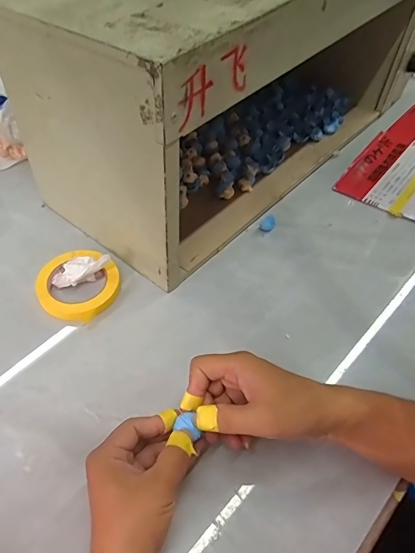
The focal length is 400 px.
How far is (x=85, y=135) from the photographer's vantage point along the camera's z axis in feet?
1.459

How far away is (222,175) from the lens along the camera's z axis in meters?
0.650

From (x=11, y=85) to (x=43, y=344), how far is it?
0.324 meters

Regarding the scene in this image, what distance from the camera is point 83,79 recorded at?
1.273 ft

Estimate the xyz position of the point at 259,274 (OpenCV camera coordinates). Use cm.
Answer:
(6.4, -0.1, 55.2)

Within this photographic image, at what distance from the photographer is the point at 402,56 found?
2.482 feet

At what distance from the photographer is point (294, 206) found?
24.99 inches

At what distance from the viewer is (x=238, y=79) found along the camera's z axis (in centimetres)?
40.5

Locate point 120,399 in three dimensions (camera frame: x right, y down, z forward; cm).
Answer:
(-9.7, 13.6, 42.2)

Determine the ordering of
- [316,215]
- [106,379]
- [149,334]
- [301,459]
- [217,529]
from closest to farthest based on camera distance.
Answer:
[217,529], [301,459], [106,379], [149,334], [316,215]

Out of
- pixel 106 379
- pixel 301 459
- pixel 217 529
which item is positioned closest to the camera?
pixel 217 529

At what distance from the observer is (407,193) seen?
65.6 centimetres

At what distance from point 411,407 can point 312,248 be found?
10.88 inches

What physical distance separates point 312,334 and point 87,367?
10.57 inches

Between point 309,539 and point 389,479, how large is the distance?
94mm

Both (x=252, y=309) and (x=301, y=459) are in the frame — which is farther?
(x=252, y=309)

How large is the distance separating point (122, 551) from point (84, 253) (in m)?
0.364

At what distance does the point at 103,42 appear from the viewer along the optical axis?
0.341 metres

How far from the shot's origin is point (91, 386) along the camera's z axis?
0.428 m

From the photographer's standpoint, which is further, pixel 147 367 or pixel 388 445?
pixel 147 367

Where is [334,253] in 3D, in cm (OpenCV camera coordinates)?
(17.1, -2.9, 59.5)

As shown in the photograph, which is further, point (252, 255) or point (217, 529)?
point (252, 255)

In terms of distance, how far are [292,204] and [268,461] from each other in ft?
1.261
